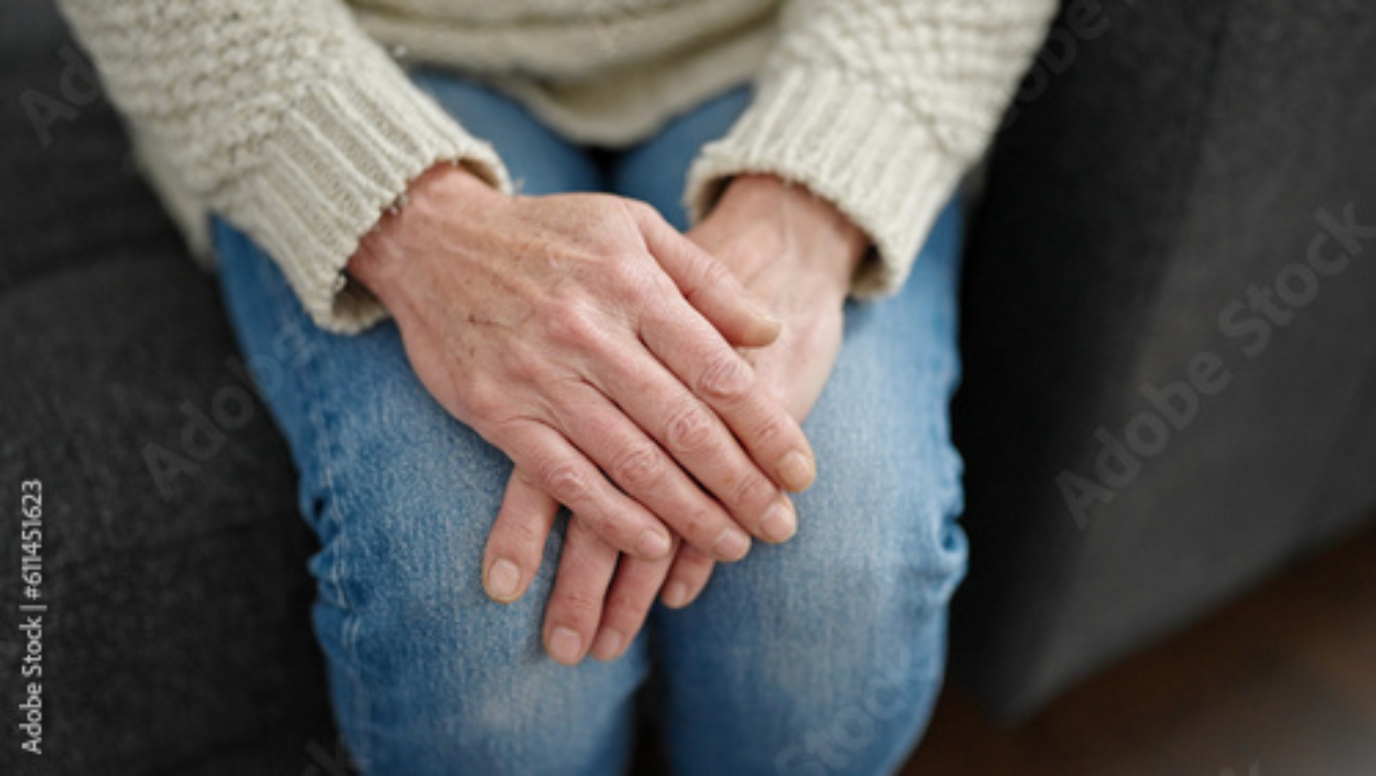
The depth of the sweater cuff @ <348, 180> is 24.9 inches.
Of the two, the point at <887, 493> and the point at <1044, 444>, the farther is the point at <1044, 444>.
Looking through the camera, the point at <488, 59> is about 28.7 inches away.
The z-distance from the camera to the point at <1231, 350> is 29.4 inches.
The distance of the point at <1044, 444> from the sweater cuff @ <348, 180> is about 12.9 inches.
